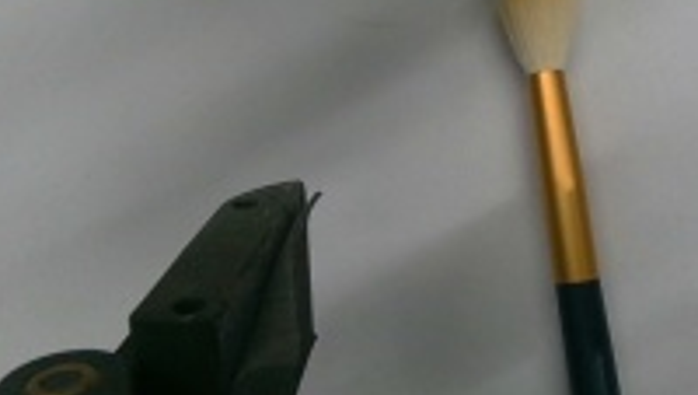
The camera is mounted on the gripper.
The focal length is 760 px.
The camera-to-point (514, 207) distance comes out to 131 millimeters.
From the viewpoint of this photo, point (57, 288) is 145 millimeters away.
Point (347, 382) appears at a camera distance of 135 millimeters.
